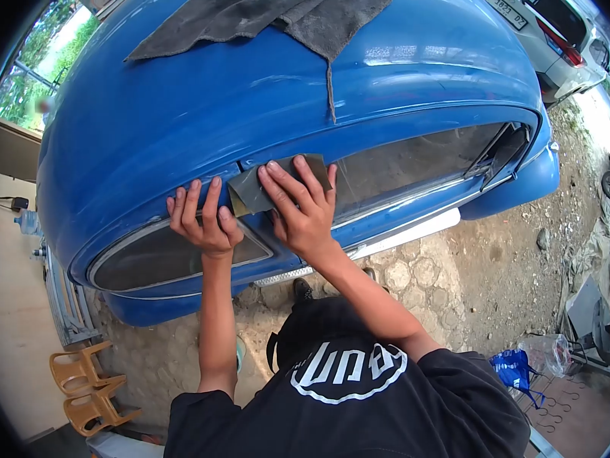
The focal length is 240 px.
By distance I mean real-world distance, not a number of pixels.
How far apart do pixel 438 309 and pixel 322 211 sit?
1.473 m

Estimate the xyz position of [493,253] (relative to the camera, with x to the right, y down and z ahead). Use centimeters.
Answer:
(145.5, 17.3, 137.1)

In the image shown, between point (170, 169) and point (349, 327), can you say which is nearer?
point (170, 169)

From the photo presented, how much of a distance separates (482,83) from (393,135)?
191 mm

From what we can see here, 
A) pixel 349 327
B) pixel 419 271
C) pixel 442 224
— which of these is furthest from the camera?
pixel 419 271

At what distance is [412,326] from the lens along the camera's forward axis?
0.334 m

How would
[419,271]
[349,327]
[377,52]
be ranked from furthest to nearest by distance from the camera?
[419,271] > [349,327] > [377,52]

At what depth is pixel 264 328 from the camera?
143.7 centimetres

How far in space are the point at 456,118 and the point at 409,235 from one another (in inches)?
41.84

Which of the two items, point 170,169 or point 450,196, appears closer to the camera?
point 170,169

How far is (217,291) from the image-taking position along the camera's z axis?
1.143ft

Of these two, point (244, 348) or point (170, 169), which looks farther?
point (244, 348)

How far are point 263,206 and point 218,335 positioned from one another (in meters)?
0.226

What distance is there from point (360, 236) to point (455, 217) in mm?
964

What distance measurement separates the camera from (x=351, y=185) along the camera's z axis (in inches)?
68.49

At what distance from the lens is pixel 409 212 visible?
621 millimetres

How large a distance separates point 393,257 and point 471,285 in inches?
27.86

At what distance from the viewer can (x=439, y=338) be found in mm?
1310

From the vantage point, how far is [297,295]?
4.661ft

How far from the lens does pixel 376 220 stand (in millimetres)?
607

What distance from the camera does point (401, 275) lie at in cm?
138.7

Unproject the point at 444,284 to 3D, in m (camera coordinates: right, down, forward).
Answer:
(0.947, 0.372, 1.356)

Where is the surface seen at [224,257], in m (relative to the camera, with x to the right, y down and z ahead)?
(-0.128, 0.044, 0.354)
